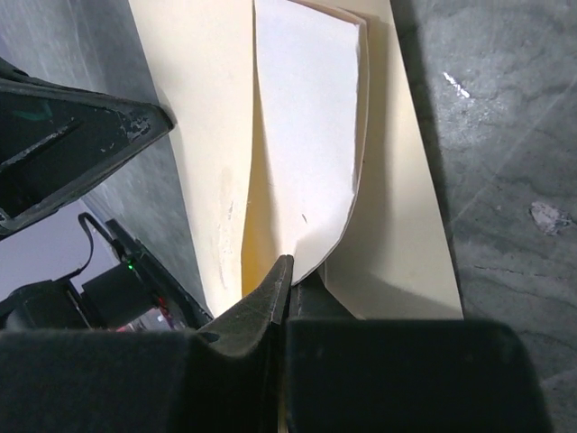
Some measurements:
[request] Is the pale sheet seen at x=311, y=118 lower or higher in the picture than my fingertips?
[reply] Higher
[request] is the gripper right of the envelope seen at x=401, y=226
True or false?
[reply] False
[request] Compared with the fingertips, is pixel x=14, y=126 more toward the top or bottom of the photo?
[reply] Top
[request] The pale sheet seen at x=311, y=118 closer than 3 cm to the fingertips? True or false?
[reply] False
